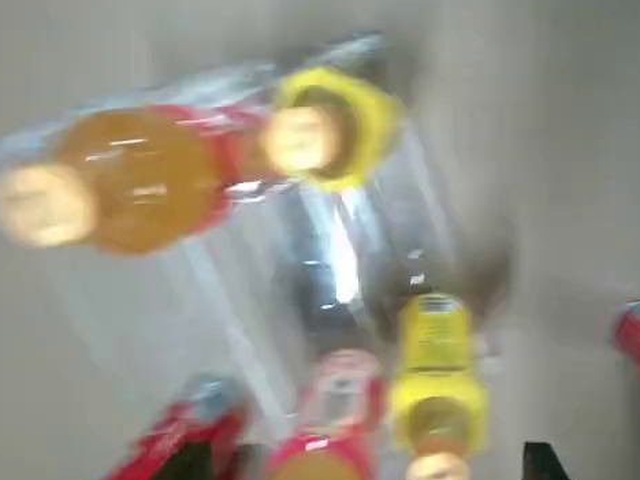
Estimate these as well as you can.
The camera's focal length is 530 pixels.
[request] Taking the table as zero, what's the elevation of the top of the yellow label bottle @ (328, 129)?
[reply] Approx. 8.7 inches.
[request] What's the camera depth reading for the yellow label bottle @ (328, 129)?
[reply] Approx. 9.5 inches.
